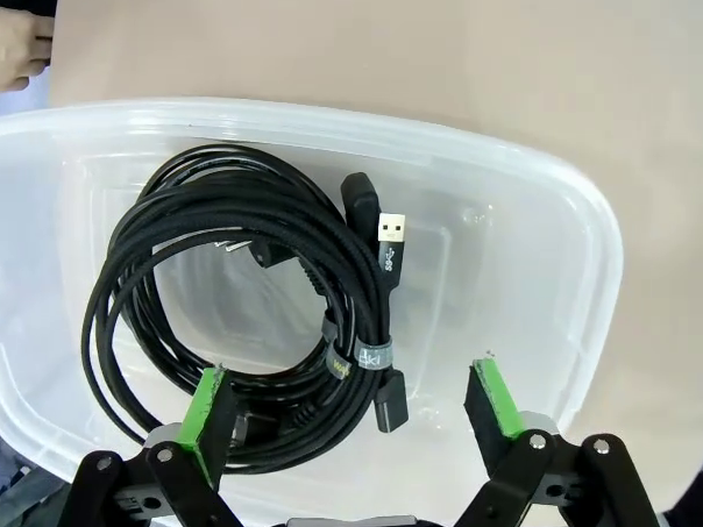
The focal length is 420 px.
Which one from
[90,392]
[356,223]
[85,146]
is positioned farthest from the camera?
[90,392]

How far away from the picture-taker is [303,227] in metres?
0.17

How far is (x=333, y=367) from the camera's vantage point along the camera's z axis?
8.14 inches

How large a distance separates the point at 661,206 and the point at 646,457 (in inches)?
8.85

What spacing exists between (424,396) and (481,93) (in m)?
0.20

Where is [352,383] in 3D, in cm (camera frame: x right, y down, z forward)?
(0.0, 5.7, 19.7)

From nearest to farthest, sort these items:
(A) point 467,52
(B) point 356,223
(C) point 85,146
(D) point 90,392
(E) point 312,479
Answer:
(B) point 356,223 → (A) point 467,52 → (C) point 85,146 → (D) point 90,392 → (E) point 312,479

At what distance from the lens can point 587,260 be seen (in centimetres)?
13.0

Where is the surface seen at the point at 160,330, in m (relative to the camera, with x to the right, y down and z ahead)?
(-0.117, 0.041, 0.238)

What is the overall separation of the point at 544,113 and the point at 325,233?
5.82 inches

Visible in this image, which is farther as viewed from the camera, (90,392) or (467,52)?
(90,392)

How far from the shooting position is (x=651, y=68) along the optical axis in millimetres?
196

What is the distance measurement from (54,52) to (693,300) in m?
0.51

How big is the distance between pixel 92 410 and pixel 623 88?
412mm

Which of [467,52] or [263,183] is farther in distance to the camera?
[467,52]

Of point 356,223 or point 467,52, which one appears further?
point 467,52

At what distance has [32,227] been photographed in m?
0.22

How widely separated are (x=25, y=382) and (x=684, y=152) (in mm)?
471

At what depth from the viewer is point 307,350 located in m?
0.27

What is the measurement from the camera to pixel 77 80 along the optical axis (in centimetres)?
23.8

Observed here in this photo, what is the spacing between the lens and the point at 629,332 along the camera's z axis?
0.25m

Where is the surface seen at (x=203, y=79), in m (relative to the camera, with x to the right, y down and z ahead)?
(-0.091, -0.113, 0.231)

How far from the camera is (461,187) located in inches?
9.14
